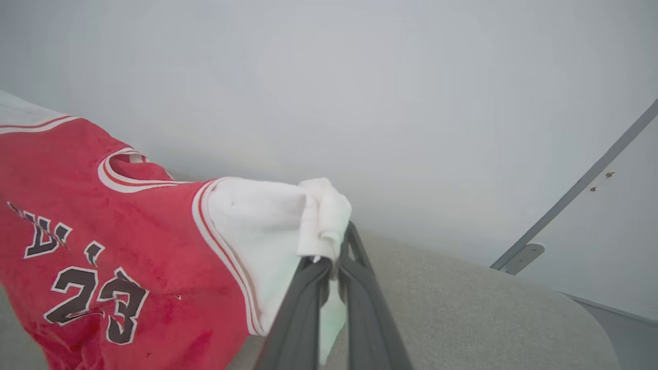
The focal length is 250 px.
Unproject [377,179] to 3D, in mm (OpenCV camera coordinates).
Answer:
(107, -9, 550)

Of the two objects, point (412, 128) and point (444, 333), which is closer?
point (444, 333)

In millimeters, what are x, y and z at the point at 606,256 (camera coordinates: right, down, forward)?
(635, 165, 547)

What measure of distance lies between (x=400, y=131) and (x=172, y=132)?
1.797ft

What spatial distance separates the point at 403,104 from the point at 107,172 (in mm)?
396

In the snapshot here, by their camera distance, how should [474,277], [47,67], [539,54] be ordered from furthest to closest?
[47,67], [474,277], [539,54]

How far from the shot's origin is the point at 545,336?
34.5cm

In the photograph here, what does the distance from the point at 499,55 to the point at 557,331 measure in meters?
0.40

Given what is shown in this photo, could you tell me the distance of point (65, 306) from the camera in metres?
0.21

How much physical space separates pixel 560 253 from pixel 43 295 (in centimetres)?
87.9

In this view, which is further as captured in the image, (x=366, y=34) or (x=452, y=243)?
(x=452, y=243)

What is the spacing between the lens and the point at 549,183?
17.42 inches

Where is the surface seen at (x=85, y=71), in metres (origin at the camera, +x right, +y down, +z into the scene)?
(-0.567, -0.265, 0.573)

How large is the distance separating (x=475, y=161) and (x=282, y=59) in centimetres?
38.3

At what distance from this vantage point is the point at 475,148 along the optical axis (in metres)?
0.44

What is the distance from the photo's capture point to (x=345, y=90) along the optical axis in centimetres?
43.3

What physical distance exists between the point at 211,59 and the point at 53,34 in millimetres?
412

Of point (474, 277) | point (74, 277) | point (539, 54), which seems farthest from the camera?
point (474, 277)

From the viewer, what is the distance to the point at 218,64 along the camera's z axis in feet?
1.54

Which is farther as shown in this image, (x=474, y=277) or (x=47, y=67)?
(x=47, y=67)

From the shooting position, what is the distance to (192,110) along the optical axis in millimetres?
566

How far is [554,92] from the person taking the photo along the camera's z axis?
346 mm

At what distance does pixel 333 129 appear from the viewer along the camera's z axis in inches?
19.49
